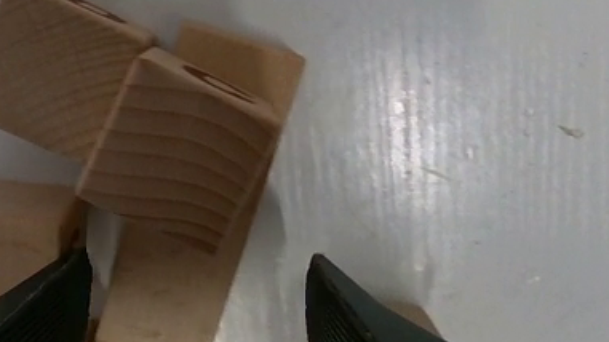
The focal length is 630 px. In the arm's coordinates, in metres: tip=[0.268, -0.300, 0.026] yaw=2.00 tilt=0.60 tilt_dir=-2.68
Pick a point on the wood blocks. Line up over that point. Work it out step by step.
Wood blocks: at (175, 315)
Where the gripper would land: (196, 258)
Offset right in the image ≈ -0.005 m
Offset up in the image ≈ -0.016 m
Image right, in the arm's axes = (cos(yaw), sin(yaw)) = (cos(2.00), sin(2.00)) = (-0.416, 0.909)
Image up, in the arm's axes = (-sin(yaw), cos(yaw)) = (-0.909, -0.416)
Move = offset right × image right + offset up × image up = -0.005 × (-0.416, 0.909) + (-0.016) × (-0.909, -0.416) = (0.017, 0.002) m
New position = tip + move = (0.268, -0.300) + (0.017, 0.002) = (0.285, -0.298) m
Length of the move = √(0.017² + 0.002²) = 0.017 m
Lined up to begin with (within 0.02 m)? 0.017 < 0.02, so yes
